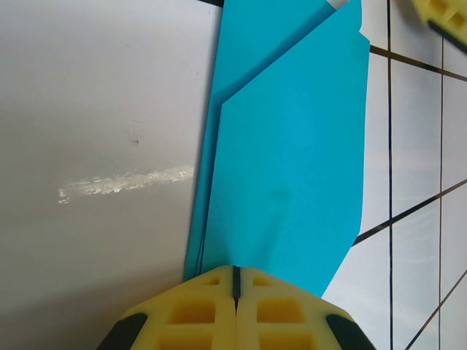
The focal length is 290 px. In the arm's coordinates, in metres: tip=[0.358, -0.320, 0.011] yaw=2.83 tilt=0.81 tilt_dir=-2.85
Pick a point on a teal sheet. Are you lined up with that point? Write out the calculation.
Teal sheet: at (278, 208)
Spot straight below the gripper: (228, 278)
Error right in the image ≈ 0.022 m
Error up in the image ≈ 0.022 m
Image right, in the arm's axes = (cos(yaw), sin(yaw)) = (cos(2.83), sin(2.83)) = (-0.952, 0.307)
Image up, in the arm's axes = (-sin(yaw), cos(yaw)) = (-0.307, -0.952)
Move = error right × image right + error up × image up = 0.022 × (-0.952, 0.307) + 0.022 × (-0.307, -0.952) = (-0.028, -0.014) m
Goal = tip + move = (0.358, -0.320) + (-0.028, -0.014) = (0.330, -0.334) m
Distance to move = √((-0.028)² + (-0.014)²) = 0.031 m
Lined up (within 0.02 m)? 0.031 ≥ 0.02, so no
